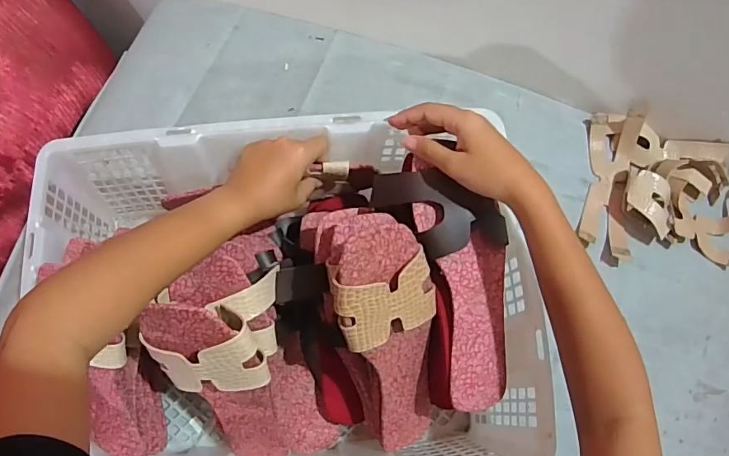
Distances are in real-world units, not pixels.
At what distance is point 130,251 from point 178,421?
0.28 m

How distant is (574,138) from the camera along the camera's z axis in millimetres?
660

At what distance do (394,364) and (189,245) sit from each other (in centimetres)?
20.2

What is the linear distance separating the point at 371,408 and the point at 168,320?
0.23 meters

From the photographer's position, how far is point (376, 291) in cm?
38.5

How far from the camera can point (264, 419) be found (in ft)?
1.44

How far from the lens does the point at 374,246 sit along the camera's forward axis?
1.262 feet

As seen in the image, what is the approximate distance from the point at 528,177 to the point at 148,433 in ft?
1.45

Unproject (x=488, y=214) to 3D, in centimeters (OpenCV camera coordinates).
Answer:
(11.1, -1.0, 44.4)

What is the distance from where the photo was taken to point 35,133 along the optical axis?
0.63 meters

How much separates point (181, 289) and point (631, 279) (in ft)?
1.81

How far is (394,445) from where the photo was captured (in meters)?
0.47

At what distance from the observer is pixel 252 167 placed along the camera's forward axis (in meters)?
0.43

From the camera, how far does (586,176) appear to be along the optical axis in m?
0.65

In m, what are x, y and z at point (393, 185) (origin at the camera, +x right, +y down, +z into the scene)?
(0.026, -0.036, 0.441)

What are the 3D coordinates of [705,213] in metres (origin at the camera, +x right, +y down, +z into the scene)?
(0.526, -0.006, 0.648)

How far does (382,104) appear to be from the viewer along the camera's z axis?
66.8cm
